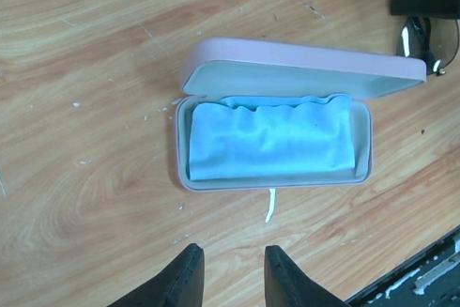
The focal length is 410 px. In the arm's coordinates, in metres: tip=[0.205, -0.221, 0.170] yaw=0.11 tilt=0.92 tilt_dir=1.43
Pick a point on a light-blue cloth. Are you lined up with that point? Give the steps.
Light-blue cloth: at (261, 137)
Spot straight below the gripper: (168, 222)
Offset right in the image ≈ 0.069 m
Offset up in the image ≈ 0.066 m
Image right, in the arm's axes = (cos(yaw), sin(yaw)) = (cos(0.11), sin(0.11)) = (0.994, 0.110)
Image up, in the arm's axes = (-sin(yaw), cos(yaw)) = (-0.110, 0.994)
Move = offset right · image right + offset up · image up = 0.069 · (0.994, 0.110) + 0.066 · (-0.110, 0.994) = (0.061, 0.073) m
Goal = tip + move = (0.205, -0.221) + (0.061, 0.073) = (0.266, -0.148) m
Distance to move = √(0.061² + 0.073²) = 0.095 m
Lined up (within 0.02 m)? 0.095 ≥ 0.02, so no
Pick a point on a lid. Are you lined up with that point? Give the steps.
Lid: at (234, 67)
Spot straight below the gripper: (168, 222)
Offset right in the image ≈ 0.023 m
Offset up in the image ≈ 0.094 m
Image right, in the arm's axes = (cos(yaw), sin(yaw)) = (cos(0.11), sin(0.11)) = (0.994, 0.110)
Image up, in the arm's axes = (-sin(yaw), cos(yaw)) = (-0.110, 0.994)
Move = offset right · image right + offset up · image up = 0.023 · (0.994, 0.110) + 0.094 · (-0.110, 0.994) = (0.013, 0.096) m
Goal = tip + move = (0.205, -0.221) + (0.013, 0.096) = (0.218, -0.125) m
Distance to move = √(0.013² + 0.096²) = 0.097 m
Lined up (within 0.02 m)? 0.097 ≥ 0.02, so no
